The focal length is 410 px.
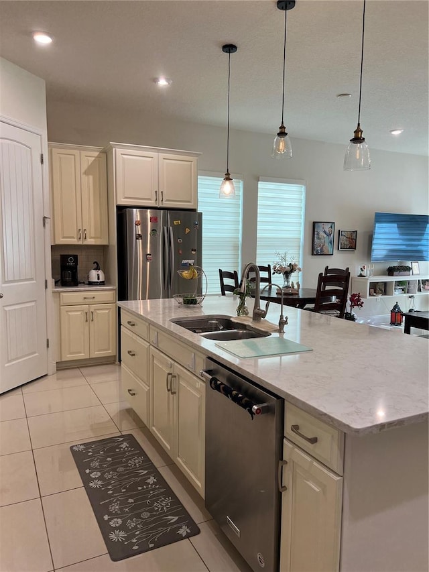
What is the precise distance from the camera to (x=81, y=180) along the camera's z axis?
460 cm

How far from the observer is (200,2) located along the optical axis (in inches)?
107

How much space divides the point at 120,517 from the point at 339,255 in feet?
18.8

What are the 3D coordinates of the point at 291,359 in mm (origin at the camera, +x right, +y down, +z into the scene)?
(335, 319, 1767)

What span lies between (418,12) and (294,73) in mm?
1227

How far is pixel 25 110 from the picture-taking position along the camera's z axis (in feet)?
12.6

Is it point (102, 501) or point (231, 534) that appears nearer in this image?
point (231, 534)

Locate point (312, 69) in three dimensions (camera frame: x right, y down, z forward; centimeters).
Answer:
(90, -199, 376)

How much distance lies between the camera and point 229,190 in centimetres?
365

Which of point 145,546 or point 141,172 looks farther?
point 141,172

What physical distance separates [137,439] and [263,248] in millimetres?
3985

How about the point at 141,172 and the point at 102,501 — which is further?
the point at 141,172

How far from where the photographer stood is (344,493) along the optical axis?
47.8 inches

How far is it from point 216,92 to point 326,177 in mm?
2936

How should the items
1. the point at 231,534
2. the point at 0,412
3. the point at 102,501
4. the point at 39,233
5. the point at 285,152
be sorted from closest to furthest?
the point at 231,534, the point at 102,501, the point at 285,152, the point at 0,412, the point at 39,233

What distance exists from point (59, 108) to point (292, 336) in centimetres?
406

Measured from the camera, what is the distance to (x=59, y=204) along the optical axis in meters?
4.52

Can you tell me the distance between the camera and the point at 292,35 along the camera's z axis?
3.15 m

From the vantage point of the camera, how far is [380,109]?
193 inches

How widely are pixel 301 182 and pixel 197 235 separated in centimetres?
240

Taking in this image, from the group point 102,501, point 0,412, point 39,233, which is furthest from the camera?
point 39,233

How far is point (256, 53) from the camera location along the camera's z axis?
136 inches

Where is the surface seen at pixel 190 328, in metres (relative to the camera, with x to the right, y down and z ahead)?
(-0.16, 0.28, 2.67)
